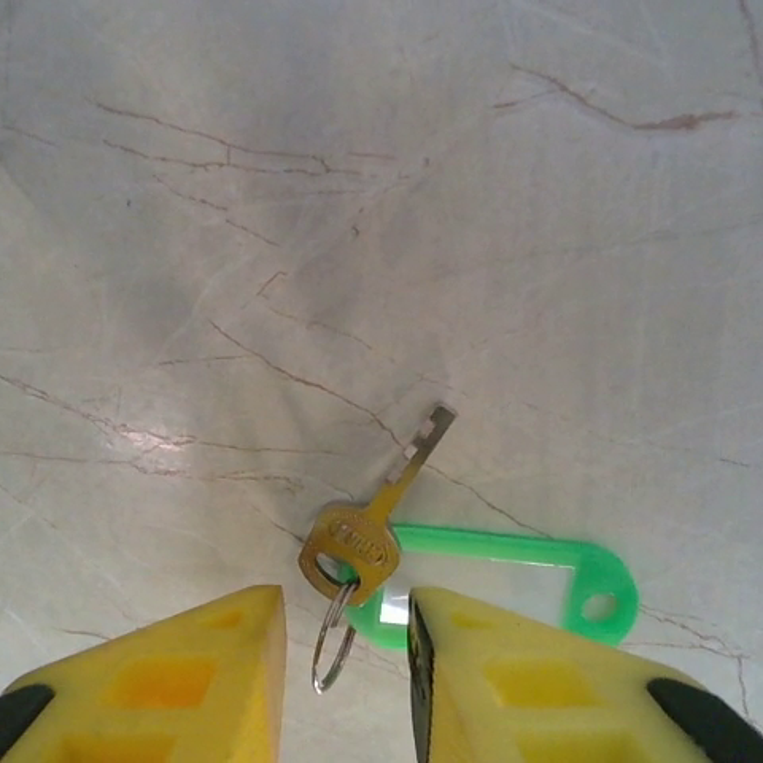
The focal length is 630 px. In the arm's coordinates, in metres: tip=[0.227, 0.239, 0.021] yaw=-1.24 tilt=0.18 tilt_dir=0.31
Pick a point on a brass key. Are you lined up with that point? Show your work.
Brass key: pixel (352, 533)
Spot straight below the gripper: (345, 590)
Error right in the picture ≈ 0.001 m
Error up in the picture ≈ 0.010 m
Picture right, in the arm's axes = (cos(yaw), sin(yaw)) = (cos(-1.24), sin(-1.24)) = (0.325, -0.946)
Picture up, in the arm's axes = (-sin(yaw), cos(yaw)) = (0.946, 0.325)
Move = error right × picture right + error up × picture up = 0.001 × (0.325, -0.946) + 0.010 × (0.946, 0.325) = (0.010, 0.002) m
New position = tip + move = (0.227, 0.239) + (0.010, 0.002) = (0.237, 0.241) m
Length of the move = √(0.010² + 0.002²) = 0.010 m
Lined up (within 0.02 m)? 0.010 < 0.02, so yes
